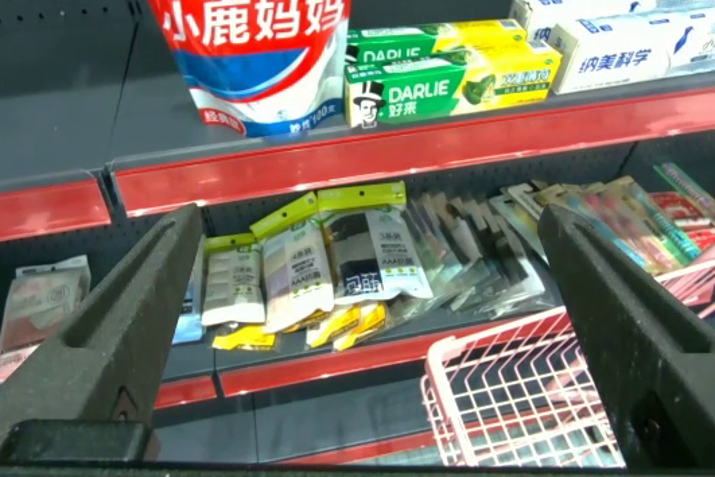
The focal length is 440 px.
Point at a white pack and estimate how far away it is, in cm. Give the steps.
Location: (232, 294)
Opposite edges: (207, 280), (259, 277)
Span in pixels = sqrt((259 - 207)^2 + (280 - 277)^2) = 52 px
Physical span ≈ 8.2 cm
Distance from the camera = focal length * physical span / span in pixels = 440 * 8.2 / 52 = 69.4 cm
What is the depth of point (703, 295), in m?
0.76
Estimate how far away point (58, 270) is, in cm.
75.0
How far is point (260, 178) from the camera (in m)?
0.36
